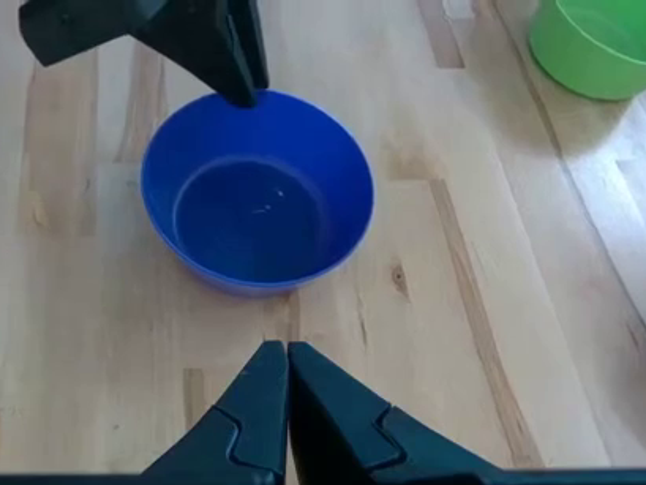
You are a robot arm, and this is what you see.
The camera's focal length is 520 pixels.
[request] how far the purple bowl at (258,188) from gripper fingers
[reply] 21.0 cm in a straight line.
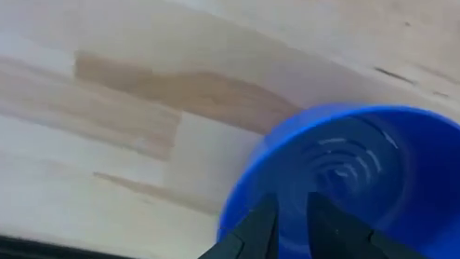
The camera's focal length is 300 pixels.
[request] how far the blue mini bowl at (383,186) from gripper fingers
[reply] 6.9 cm in a straight line.
